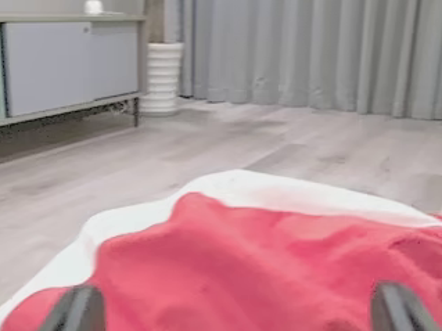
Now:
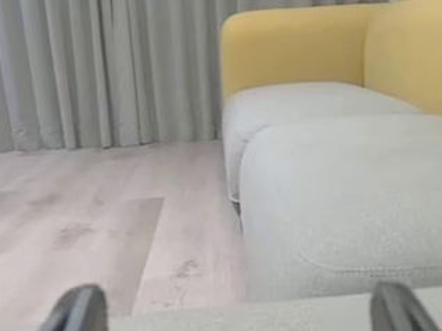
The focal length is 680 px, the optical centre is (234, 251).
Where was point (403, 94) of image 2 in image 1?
out of view
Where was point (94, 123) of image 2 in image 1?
[390, 92]
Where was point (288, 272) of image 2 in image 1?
out of view
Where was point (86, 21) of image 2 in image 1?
out of view
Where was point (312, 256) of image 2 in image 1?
out of view
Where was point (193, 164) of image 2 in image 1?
out of view
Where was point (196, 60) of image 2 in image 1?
out of view
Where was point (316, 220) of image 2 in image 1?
out of view
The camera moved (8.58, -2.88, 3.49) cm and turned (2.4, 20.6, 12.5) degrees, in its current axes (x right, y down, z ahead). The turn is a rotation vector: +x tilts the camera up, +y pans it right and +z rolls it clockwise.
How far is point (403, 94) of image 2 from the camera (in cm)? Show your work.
Same point in image 1: out of view, so can't triangulate
Depth by eye: about 230.0 cm
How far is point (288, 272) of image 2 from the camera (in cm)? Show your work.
Same point in image 1: out of view, so can't triangulate
Depth by eye: about 79.3 cm
